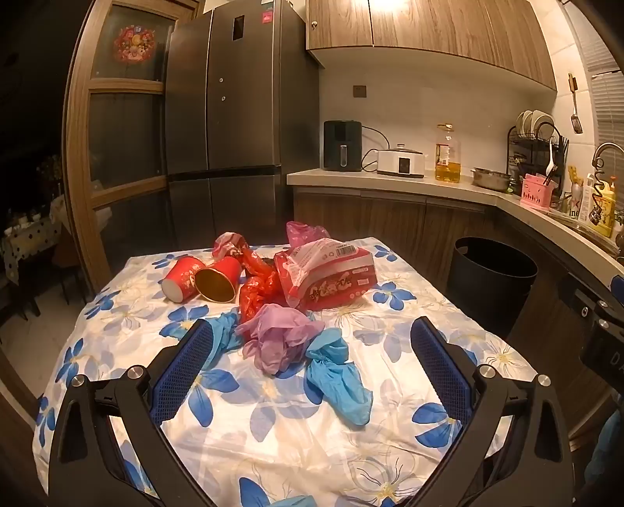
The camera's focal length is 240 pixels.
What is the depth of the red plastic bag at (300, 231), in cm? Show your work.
True span: about 7.9 cm
Opposite edges: (287, 236), (320, 226)
Span in pixels = sqrt((320 - 287)^2 + (236 - 226)^2) = 34 px
Distance = focal length * true span / span in pixels = 240 * 7.9 / 34 = 55.8 cm
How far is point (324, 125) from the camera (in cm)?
126.1
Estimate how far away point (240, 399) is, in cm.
22.5
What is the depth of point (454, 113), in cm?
114.9
